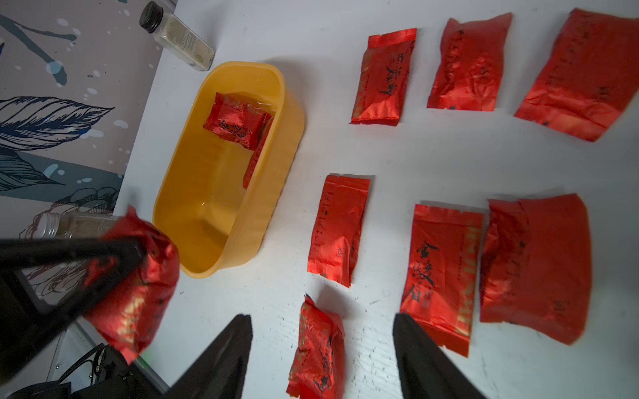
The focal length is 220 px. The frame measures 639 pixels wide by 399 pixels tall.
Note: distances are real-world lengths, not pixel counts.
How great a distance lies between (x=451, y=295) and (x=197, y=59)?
502 mm

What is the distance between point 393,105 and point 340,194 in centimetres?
10.3

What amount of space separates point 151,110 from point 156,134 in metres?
0.078

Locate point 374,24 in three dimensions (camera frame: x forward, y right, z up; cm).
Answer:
(28.2, 6.9, 20.3)

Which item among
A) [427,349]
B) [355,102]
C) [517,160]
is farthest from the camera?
[355,102]

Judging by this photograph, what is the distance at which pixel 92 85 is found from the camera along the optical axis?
488mm

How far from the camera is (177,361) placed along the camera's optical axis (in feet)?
1.068

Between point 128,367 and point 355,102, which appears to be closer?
point 355,102

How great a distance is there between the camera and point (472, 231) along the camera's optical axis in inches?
7.48

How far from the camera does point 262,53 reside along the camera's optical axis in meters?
0.369

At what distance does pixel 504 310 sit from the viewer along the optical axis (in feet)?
0.545

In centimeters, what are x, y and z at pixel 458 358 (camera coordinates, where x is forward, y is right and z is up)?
(18.4, 11.4, -12.4)

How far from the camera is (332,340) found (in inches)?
7.98

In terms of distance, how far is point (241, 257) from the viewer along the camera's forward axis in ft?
0.881

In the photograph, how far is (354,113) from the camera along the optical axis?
10.12 inches

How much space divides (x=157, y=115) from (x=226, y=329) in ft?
1.859

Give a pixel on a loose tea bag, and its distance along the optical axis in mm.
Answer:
(318,348), 209 mm

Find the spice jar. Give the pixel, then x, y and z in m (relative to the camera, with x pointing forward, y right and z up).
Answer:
(180, 34), at (0.372, -0.233, 0.254)

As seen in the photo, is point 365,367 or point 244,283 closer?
point 365,367
